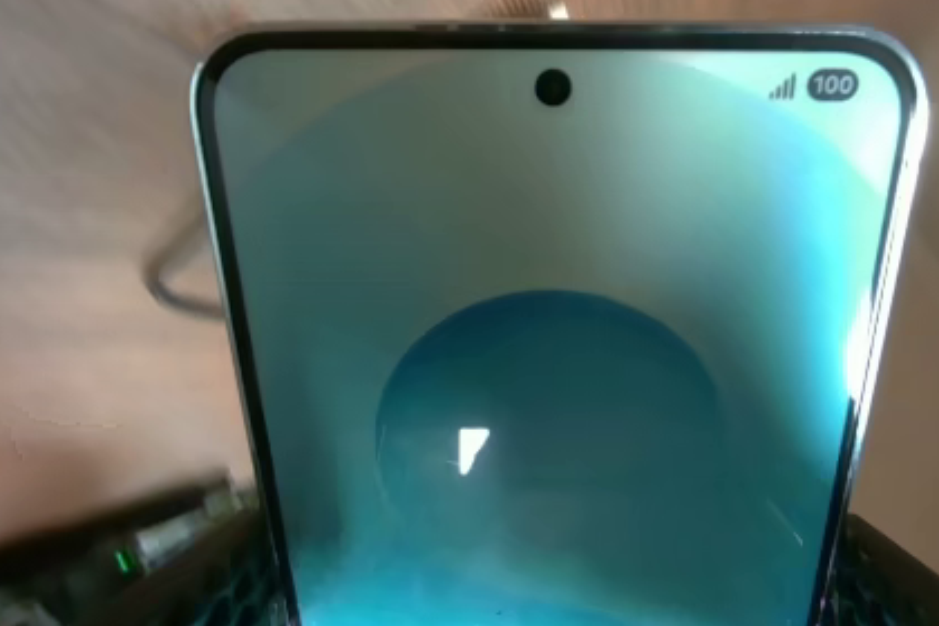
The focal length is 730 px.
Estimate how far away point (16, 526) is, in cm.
40.3
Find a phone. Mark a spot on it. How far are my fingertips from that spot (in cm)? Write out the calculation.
Where the fingertips would meet: at (546, 549), depth ~ 9.5 cm
Phone: at (560, 220), depth ~ 7.5 cm
Ahead = object depth - fingertip depth = 7.5 - 9.5 = -2.0 cm
Right of the fingertips ~ 0.2 cm
Down from the fingertips ~ -4.1 cm
Distance = sqrt(ahead**2 + right**2 + down**2) = sqrt((-2.0)**2 + 0.2**2 + (-4.1)**2) = 4.6 cm
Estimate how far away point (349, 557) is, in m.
0.090
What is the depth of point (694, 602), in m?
0.092
